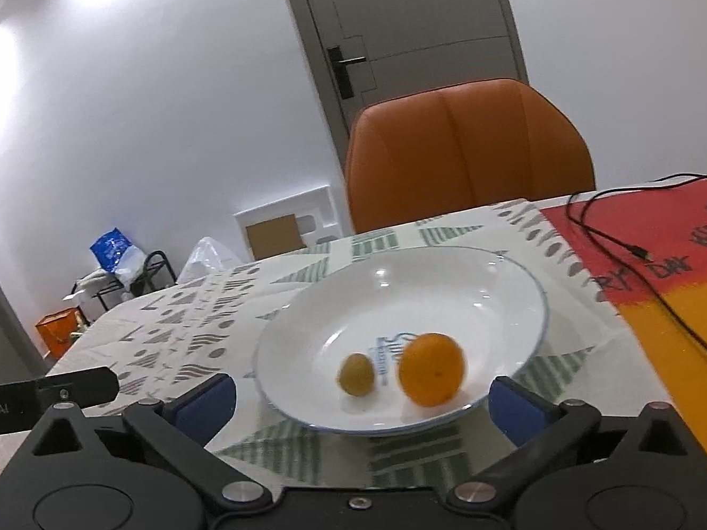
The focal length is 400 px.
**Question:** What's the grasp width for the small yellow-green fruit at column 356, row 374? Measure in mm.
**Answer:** Maybe 24 millimeters.

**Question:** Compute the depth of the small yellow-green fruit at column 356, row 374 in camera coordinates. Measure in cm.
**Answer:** Maybe 24.9 centimeters.

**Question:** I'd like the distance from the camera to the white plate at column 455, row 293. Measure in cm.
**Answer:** About 31.7 centimeters from the camera.

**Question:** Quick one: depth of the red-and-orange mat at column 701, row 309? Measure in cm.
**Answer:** Roughly 22.4 centimeters.

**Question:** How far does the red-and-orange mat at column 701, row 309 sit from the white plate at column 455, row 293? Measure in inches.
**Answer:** Looks like 8.3 inches.

